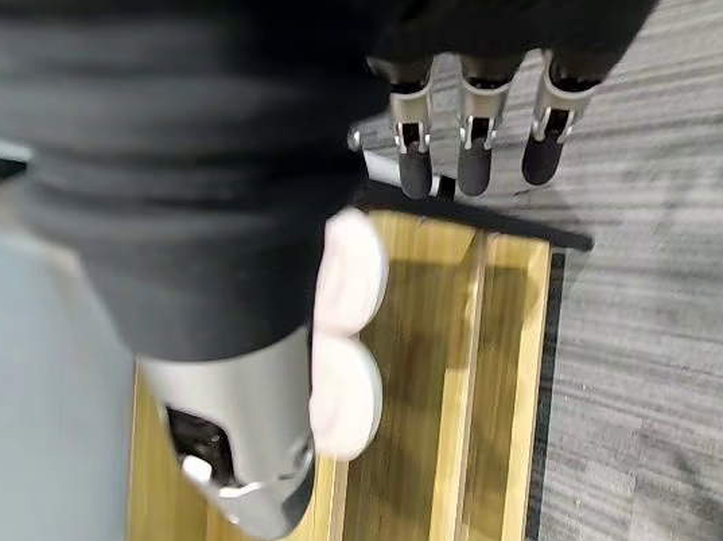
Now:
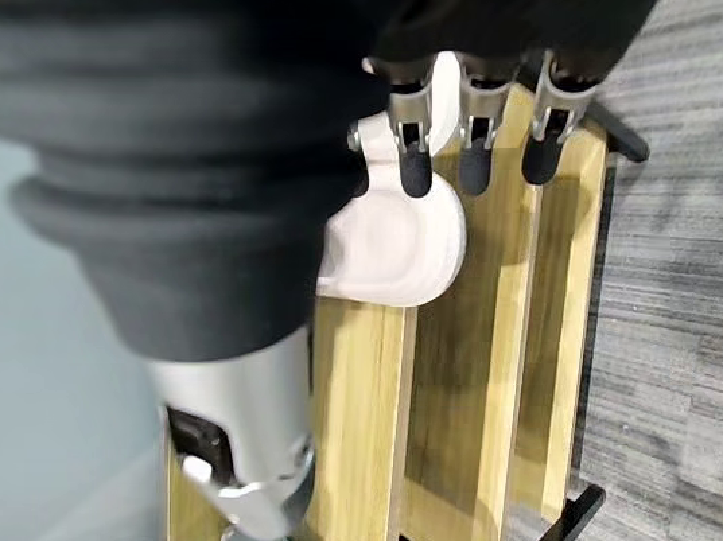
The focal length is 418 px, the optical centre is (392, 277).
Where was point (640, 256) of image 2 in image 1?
[588, 338]
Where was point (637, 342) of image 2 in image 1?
[587, 420]
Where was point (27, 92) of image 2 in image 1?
on the gripper
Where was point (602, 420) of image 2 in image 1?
[557, 494]
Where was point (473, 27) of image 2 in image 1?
on the gripper
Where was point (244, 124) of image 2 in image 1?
on the gripper
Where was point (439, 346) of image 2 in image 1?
[392, 439]
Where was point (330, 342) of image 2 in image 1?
hidden
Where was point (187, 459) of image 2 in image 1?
on the gripper
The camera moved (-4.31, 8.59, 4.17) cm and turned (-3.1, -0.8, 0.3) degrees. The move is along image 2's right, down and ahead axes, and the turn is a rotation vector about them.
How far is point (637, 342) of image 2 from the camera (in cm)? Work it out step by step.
Same point in image 1: (587, 420)
Lens distortion: small
Corrected for the turn = (587, 420) rotated by (3.1, 0.8, -0.3) degrees = (591, 395)
Disparity in y = 395 - 342 = 53 px
Pixels from centre = 395 - 277 = 118 px
Depth = (focal length * move down - pixels from centre * move ahead) / disparity = (418 * 8.59 - 118 * 4.17) / 53 = (3590.62 - 492.06) / 53 = 3098.56 / 53 = 58.5 cm
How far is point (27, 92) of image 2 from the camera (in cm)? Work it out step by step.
Same point in image 1: it moves with the camera, so can't triangulate
Depth: about 4.1 cm
